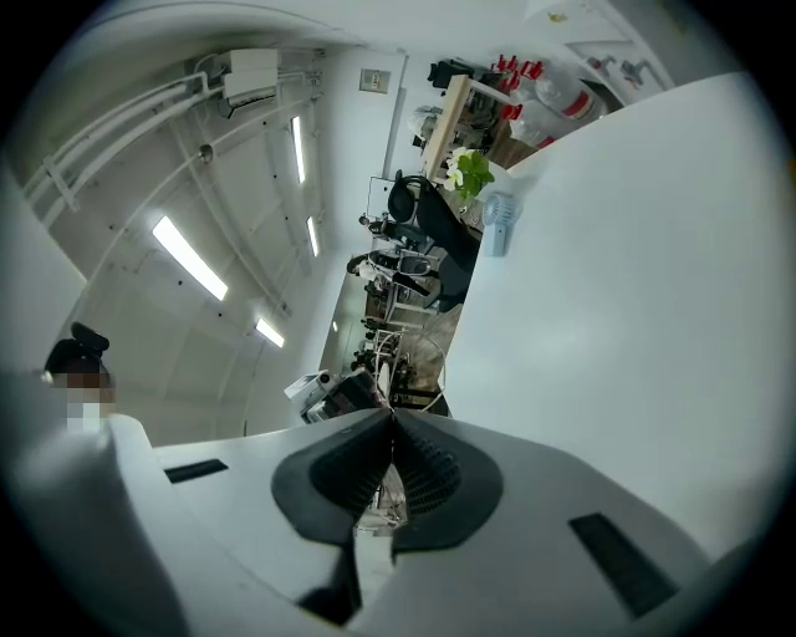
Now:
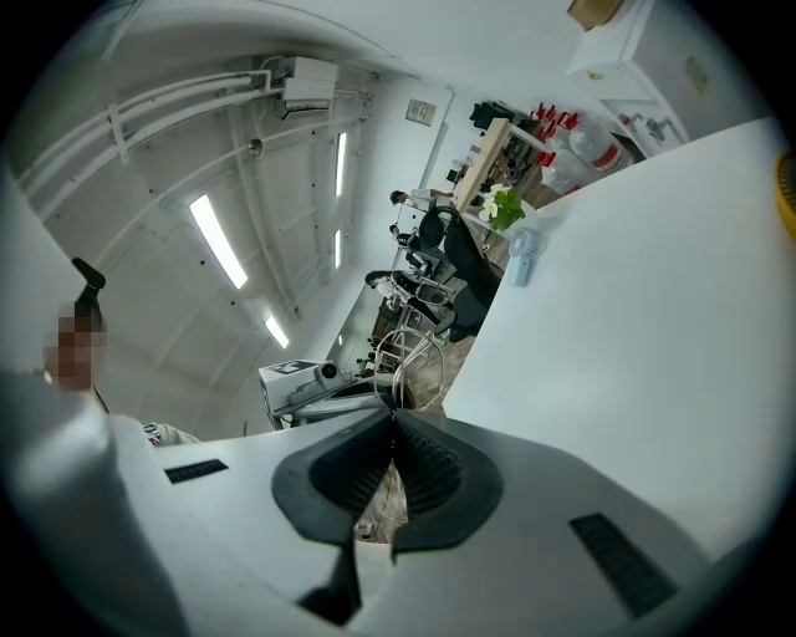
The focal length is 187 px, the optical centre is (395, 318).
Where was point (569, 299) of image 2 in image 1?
[549, 266]
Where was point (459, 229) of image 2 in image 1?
[431, 197]
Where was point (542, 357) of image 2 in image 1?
[526, 331]
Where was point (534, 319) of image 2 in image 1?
[515, 289]
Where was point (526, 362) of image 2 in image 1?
[511, 337]
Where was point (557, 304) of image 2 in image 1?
[538, 272]
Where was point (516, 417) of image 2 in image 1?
[506, 394]
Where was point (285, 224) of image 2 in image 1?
[254, 223]
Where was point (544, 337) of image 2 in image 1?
[526, 309]
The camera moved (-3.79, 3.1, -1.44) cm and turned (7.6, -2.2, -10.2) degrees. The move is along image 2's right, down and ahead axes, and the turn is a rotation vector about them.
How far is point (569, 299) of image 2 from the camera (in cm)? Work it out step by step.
In image 1: (549, 266)
Lens distortion: too large to triangulate
Depth by eye: about 27.8 cm
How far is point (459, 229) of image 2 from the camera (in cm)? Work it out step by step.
In image 1: (431, 197)
Lens distortion: too large to triangulate
Depth by eye: about 94.5 cm
